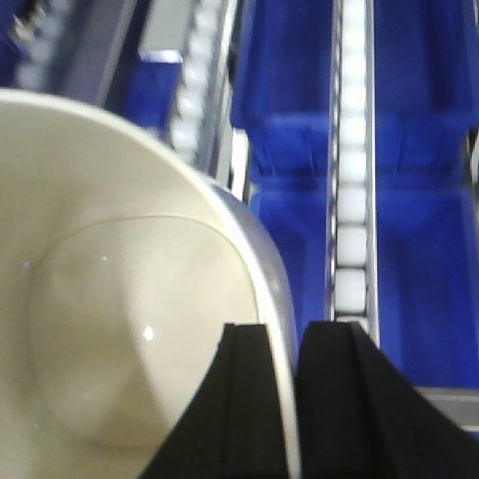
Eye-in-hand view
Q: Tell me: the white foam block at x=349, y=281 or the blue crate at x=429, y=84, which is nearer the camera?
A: The white foam block.
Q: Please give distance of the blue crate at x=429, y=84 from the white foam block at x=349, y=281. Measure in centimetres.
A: Roughly 52.3 cm.
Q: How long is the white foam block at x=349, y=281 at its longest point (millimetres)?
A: Roughly 31 mm.
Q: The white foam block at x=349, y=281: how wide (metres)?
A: Roughly 0.022 m.
